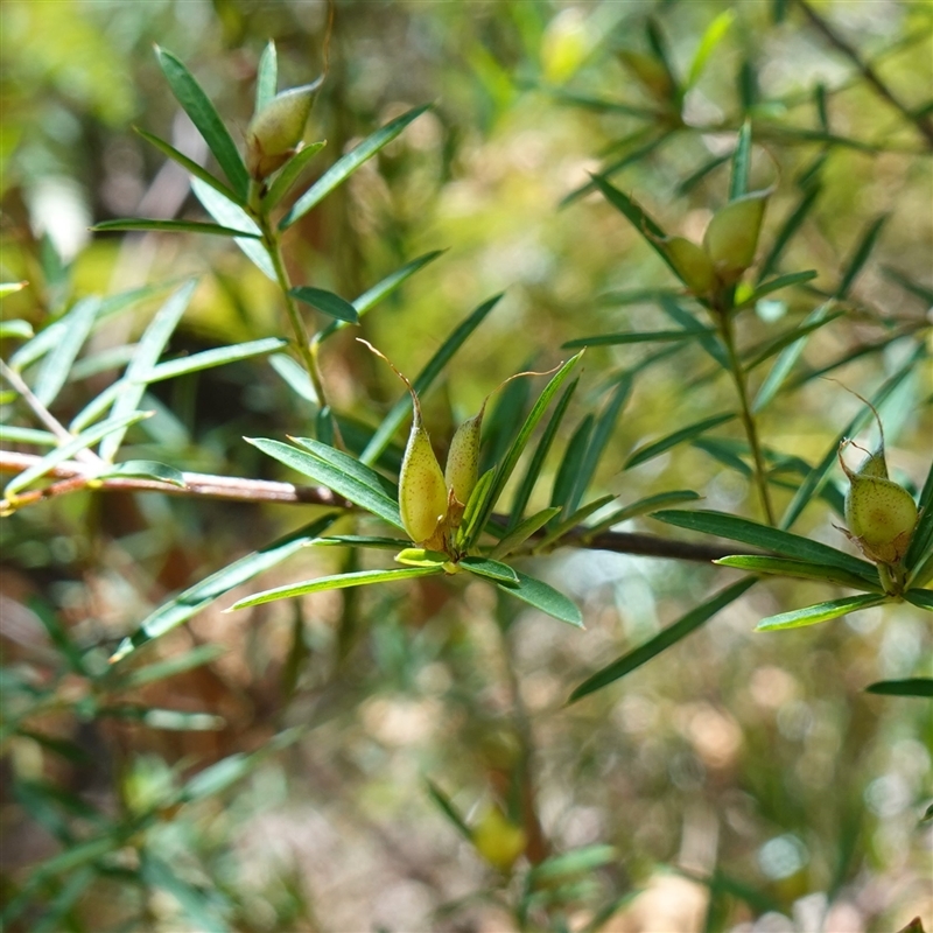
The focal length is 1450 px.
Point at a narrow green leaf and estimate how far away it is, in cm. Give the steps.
Position in the image: (219, 586)
Opposite edges: (110, 660), (336, 513)
Apparent size = sqrt((336 - 110)^2 + (660 - 513)^2) = 270 px
Actual size: about 2.2 cm
Distance from the camera = focal length * actual size / apparent size = 1450 * 2.2 / 270 = 11.8 cm
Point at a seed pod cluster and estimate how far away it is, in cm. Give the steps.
Position in the image: (878, 507)
Opposite edges: (860, 397), (891, 565)
Apparent size = sqrt((891 - 860)^2 + (565 - 397)^2) = 171 px
Actual size: about 1.2 cm
Distance from the camera = focal length * actual size / apparent size = 1450 * 1.2 / 171 = 10.2 cm
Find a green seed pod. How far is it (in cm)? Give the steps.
Position in the image: (420, 477)
Opposite edges: (371, 344), (434, 549)
Apparent size = sqrt((434 - 371)^2 + (549 - 344)^2) = 214 px
Actual size: about 1.6 cm
Distance from the camera = focal length * actual size / apparent size = 1450 * 1.6 / 214 = 10.8 cm
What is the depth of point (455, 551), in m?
0.110
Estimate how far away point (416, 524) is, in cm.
10.6
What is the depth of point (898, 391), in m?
0.146
